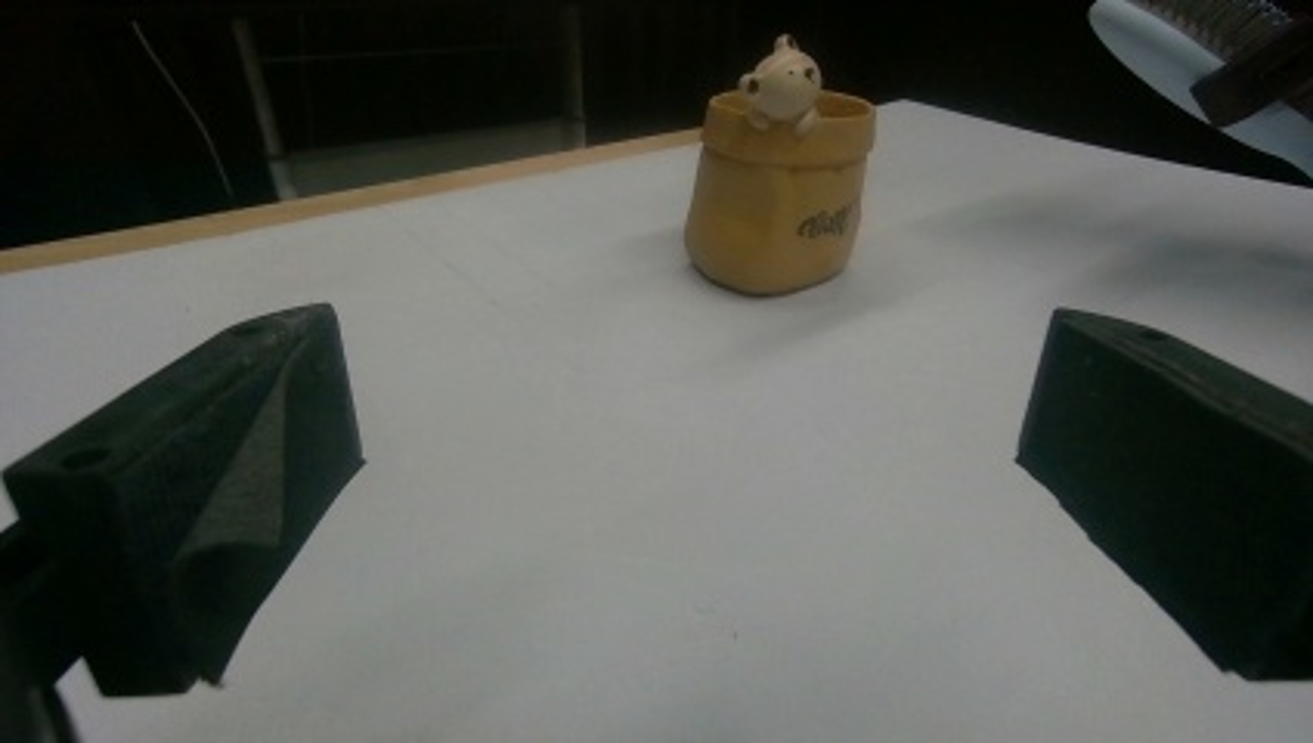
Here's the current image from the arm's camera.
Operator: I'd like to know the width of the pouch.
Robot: 73 millimetres
